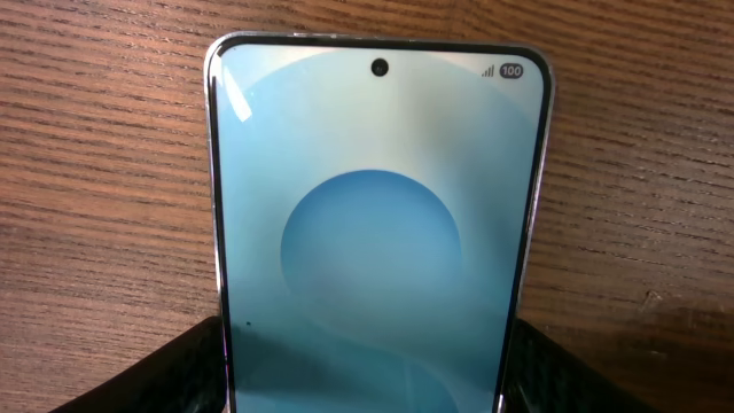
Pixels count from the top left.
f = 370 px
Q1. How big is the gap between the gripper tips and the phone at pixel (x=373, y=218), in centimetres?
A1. The fingertips are 3.4 cm from the phone at pixel (x=373, y=218).

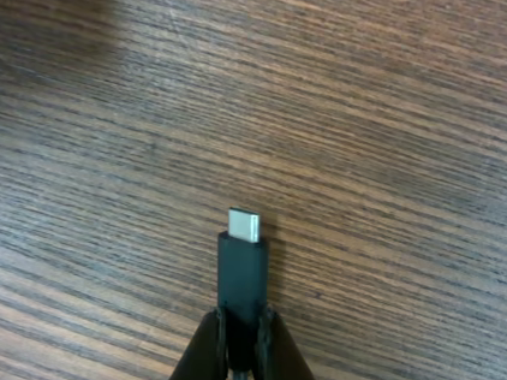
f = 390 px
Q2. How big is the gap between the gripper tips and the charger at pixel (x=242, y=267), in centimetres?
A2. The fingertips are 1.7 cm from the charger at pixel (x=242, y=267).

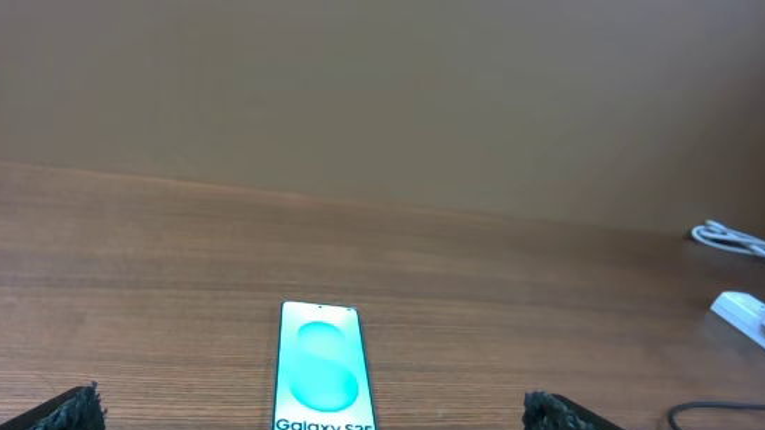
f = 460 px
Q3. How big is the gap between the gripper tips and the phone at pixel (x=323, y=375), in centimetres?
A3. The fingertips are 25.0 cm from the phone at pixel (x=323, y=375).

